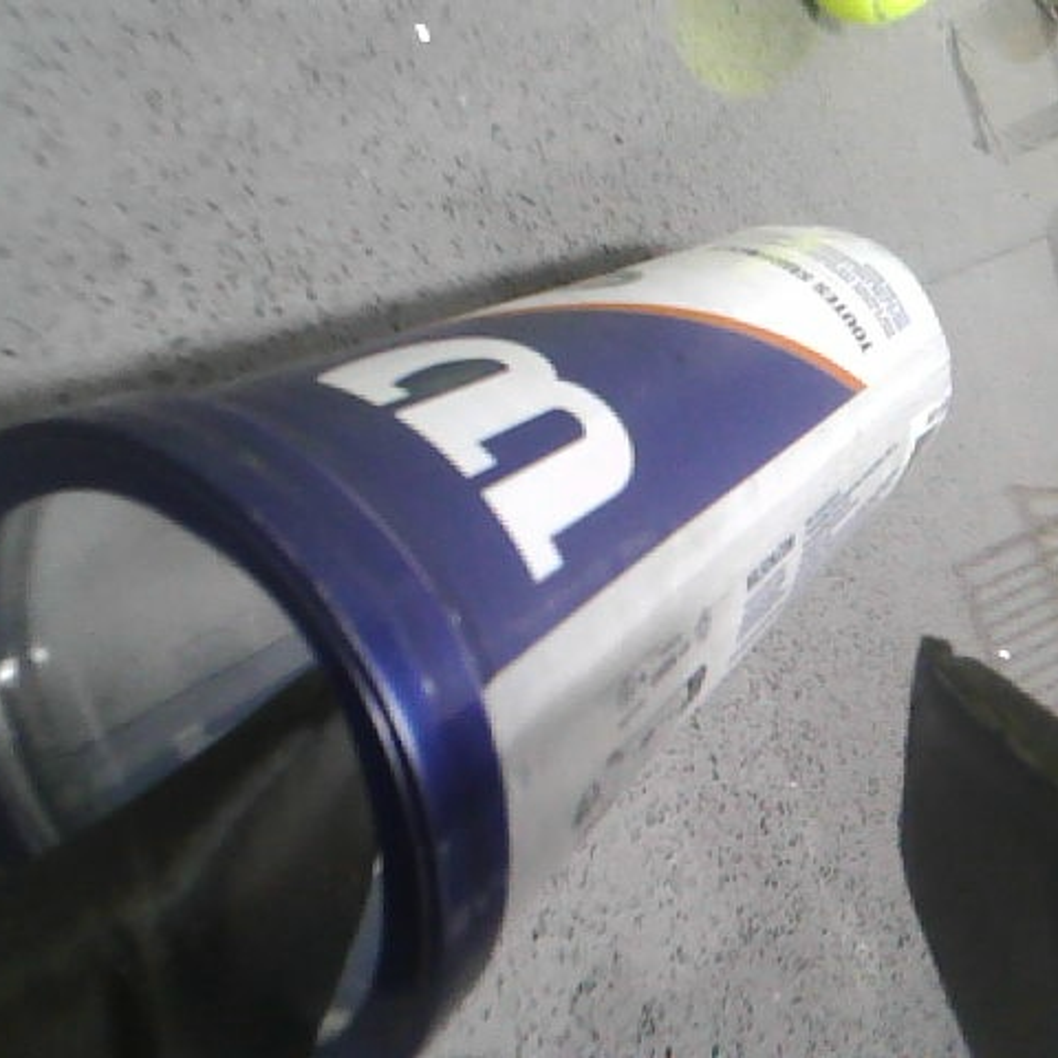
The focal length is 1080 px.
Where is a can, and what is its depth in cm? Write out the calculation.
Position in the image: (525, 519)
Edge pixels: (395, 339), (539, 877)
Span in pixels = sqrt((539 - 395)^2 + (877 - 339)^2) = 557 px
True span ≈ 6.8 cm
Depth = focal length * true span / span in pixels = 1080 * 6.8 / 557 = 13.2 cm
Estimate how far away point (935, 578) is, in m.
0.415
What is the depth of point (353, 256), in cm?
21.3
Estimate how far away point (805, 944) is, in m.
0.277
